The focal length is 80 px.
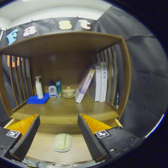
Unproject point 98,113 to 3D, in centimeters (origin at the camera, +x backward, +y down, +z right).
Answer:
(-33.8, 15.6, 8.0)

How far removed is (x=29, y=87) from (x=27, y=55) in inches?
11.23

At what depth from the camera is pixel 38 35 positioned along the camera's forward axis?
186 millimetres

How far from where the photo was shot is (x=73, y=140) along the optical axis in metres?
0.253

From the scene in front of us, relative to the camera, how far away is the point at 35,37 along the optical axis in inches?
7.23

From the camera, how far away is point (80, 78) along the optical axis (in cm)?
58.2

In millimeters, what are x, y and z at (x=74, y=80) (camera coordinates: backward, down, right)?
(-575, -29, -69)

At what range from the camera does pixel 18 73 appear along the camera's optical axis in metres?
0.342

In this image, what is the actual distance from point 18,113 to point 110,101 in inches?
20.21

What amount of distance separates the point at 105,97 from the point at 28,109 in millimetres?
462

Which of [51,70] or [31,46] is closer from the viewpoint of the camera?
[31,46]

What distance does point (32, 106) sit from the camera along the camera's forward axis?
353mm

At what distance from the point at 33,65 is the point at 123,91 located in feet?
2.041

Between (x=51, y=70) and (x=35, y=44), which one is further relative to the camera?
(x=51, y=70)

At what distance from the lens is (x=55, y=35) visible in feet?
0.709

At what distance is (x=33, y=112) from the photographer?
299mm

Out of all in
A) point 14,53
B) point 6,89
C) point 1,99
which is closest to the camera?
point 1,99
